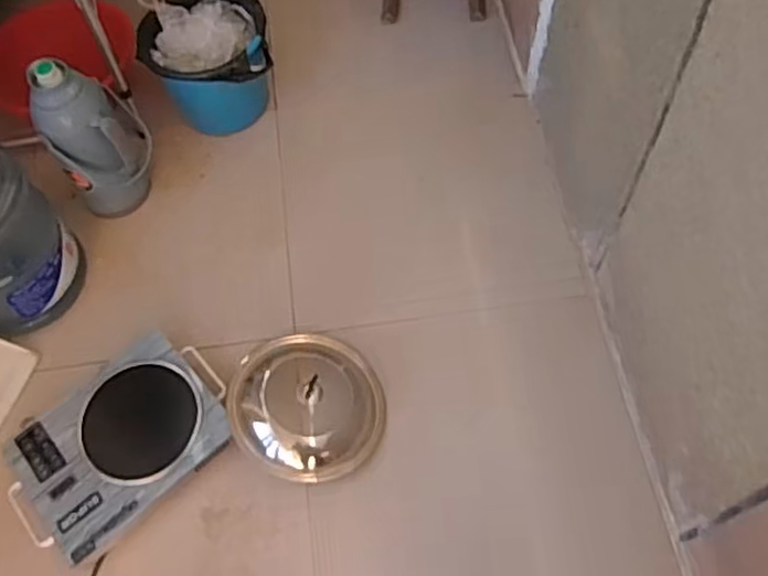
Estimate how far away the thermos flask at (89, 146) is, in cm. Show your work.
Endpoints: (34, 60), (139, 206)
Actual span ≈ 36.5 cm
Span in the image = √((139 - 34)² + (206 - 60)²) = 180 px
Focal length ≈ 750 px
Distance = focal length · actual span / span in the image = 750 · 36.5 / 180 = 152.1 cm
